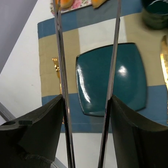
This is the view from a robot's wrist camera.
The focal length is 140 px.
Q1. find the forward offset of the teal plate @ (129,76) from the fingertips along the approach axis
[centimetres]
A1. 16

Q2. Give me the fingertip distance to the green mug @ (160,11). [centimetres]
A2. 33

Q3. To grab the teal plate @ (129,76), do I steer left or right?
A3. right

